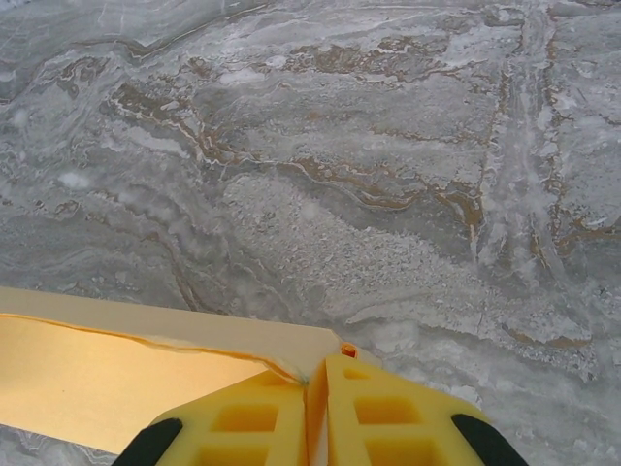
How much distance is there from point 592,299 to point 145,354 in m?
0.21

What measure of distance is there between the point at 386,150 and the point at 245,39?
166 mm

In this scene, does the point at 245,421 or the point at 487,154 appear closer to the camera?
the point at 245,421

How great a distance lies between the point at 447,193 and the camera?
227 millimetres

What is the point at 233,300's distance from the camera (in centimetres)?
23.4

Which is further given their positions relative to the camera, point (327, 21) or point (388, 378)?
point (327, 21)

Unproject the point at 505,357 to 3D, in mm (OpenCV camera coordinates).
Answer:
(97, 62, 189)

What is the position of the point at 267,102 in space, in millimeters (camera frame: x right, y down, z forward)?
(-34, -99, 286)

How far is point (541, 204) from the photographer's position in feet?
0.70

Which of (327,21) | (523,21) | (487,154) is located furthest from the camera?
(327,21)

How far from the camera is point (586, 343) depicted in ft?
0.60

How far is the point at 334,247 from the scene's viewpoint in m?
0.23

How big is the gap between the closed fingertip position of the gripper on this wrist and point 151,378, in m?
0.05

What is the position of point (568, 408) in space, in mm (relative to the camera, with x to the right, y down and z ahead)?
(120, 82, 175)

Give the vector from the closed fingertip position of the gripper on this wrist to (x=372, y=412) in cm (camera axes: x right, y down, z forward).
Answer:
(1.0, -0.2, -2.3)

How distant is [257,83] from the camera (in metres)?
0.29

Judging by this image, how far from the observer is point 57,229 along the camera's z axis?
0.946ft

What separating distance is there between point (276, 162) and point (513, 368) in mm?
187

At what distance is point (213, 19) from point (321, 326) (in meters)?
0.29

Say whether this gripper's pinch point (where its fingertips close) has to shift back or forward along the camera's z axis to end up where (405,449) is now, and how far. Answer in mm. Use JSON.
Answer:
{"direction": "back", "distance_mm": 35}

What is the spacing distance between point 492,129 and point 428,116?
1.59 inches

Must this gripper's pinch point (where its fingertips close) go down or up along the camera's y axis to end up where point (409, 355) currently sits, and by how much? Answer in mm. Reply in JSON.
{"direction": "down", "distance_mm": 29}

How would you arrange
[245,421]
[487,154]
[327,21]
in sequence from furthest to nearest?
[327,21], [487,154], [245,421]

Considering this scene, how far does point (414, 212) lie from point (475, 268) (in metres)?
0.05

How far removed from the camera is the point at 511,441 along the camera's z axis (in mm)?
176

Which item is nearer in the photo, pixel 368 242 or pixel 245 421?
pixel 245 421

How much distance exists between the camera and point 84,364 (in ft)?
0.37
